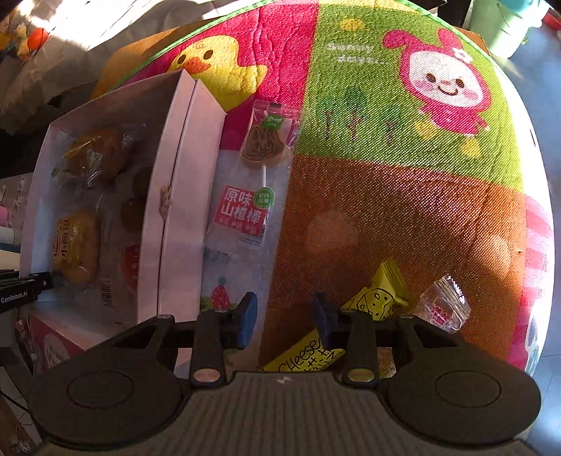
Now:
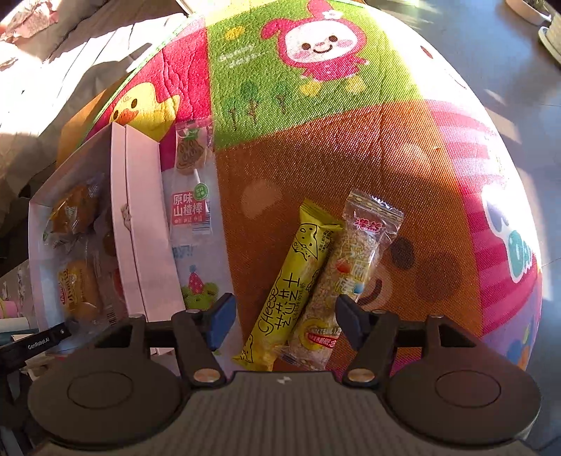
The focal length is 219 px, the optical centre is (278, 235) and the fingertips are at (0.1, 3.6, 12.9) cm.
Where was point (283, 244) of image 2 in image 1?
[338, 296]
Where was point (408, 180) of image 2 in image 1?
[486, 276]
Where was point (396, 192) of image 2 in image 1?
[471, 284]
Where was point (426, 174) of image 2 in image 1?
[502, 275]
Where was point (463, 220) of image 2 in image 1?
[511, 330]
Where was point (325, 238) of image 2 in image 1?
[391, 311]
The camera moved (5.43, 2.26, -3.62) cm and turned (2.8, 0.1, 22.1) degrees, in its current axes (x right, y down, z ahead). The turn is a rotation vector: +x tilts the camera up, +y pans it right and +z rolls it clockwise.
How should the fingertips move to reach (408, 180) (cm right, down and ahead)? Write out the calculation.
Same point in image 1: (486, 276)
Lens distortion: too large to triangulate
Depth by eye ~ 15.2 cm
Right of the camera ~ 10.6 cm
Down from the camera ~ -4.4 cm
Offset = (right, down, depth) - fingertips = (10.6, -4.4, 15.2) - (0.1, 3.6, 12.9) = (10.5, -8.0, 2.3) cm
Between the fingers? no
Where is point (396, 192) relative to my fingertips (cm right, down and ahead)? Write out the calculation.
Same point in image 1: (471, 284)
Lens distortion: too large to triangulate
Depth by eye ~ 15.4 cm
Right of the camera ~ 9.4 cm
Down from the camera ~ -3.4 cm
Offset = (right, down, depth) - fingertips = (9.4, -3.4, 15.4) - (0.1, 3.6, 12.9) = (9.3, -7.0, 2.5) cm
Between the fingers? no
